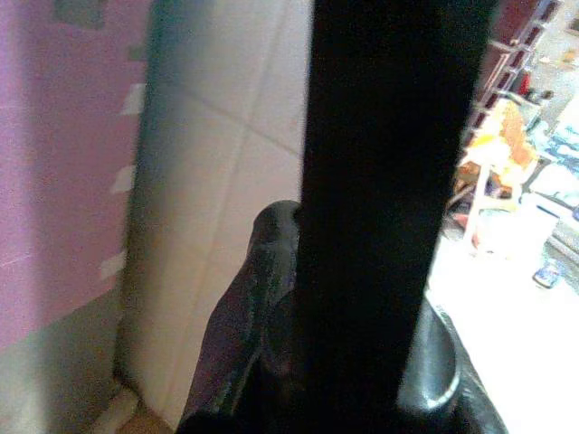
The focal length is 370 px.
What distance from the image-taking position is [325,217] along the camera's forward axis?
0.174ft

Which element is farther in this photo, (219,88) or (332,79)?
(219,88)

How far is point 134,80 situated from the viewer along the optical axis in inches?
16.63

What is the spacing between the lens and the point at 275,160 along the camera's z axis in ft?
1.65

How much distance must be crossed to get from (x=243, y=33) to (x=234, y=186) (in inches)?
8.19

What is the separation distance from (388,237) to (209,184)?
1.781 ft

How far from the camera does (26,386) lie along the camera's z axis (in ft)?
1.67

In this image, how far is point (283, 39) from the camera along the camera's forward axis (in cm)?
45.2

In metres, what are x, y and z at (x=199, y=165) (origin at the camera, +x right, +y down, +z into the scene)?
(-0.143, -0.079, 0.574)

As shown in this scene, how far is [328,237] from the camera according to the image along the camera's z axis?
0.05 meters

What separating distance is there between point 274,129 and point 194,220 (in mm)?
219

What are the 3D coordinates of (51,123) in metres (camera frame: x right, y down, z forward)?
(-0.231, -0.090, 0.353)

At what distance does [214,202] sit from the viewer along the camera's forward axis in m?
0.58

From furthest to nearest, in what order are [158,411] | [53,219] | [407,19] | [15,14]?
[158,411]
[53,219]
[15,14]
[407,19]

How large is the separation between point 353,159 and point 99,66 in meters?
0.41

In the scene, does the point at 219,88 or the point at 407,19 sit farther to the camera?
the point at 219,88

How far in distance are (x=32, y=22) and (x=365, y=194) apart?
1.212 feet

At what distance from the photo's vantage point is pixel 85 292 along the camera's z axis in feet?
1.67

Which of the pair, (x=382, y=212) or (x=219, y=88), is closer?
(x=382, y=212)

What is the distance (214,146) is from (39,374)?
16.10 inches

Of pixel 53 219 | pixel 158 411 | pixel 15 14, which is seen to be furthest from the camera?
pixel 158 411

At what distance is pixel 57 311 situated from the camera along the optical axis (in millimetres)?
477

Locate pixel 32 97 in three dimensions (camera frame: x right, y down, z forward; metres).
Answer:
(-0.230, -0.107, 0.327)
